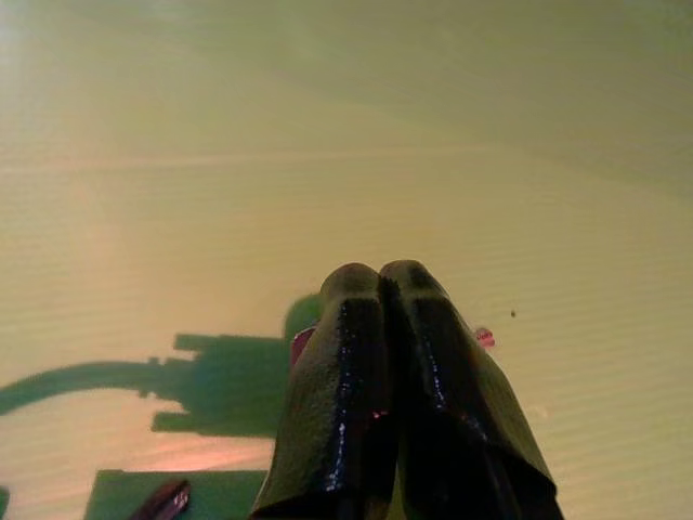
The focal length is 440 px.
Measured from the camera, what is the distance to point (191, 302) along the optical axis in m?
0.14

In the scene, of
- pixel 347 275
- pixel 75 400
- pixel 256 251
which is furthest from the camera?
pixel 256 251

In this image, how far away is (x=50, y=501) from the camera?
10.3 cm

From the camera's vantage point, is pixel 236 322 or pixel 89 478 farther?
pixel 236 322

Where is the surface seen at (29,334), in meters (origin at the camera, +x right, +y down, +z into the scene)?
(-0.091, 0.023, 0.125)

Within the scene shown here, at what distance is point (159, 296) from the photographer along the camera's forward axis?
0.450ft

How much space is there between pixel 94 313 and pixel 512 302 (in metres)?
0.14

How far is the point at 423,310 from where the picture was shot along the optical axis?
0.07 meters

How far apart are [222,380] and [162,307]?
1.22 inches

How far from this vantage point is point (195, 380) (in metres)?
0.12

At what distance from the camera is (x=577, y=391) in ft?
0.45

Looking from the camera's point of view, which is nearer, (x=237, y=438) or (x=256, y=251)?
(x=237, y=438)

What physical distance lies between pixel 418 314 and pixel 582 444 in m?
0.09

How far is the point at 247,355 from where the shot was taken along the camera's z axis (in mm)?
130

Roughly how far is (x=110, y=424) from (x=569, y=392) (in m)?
0.13

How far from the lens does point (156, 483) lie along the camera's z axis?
4.26 inches

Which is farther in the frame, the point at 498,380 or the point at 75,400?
the point at 75,400

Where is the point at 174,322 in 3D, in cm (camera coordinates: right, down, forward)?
(-5.2, 2.1, 13.3)

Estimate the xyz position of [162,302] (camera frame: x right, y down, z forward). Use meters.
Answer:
(-0.057, 0.016, 0.136)

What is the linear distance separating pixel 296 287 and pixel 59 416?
7.4 centimetres

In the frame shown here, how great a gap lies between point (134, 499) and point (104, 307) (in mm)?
56

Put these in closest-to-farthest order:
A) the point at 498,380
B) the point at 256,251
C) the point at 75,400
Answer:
the point at 498,380 → the point at 75,400 → the point at 256,251

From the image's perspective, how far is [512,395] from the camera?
67 millimetres
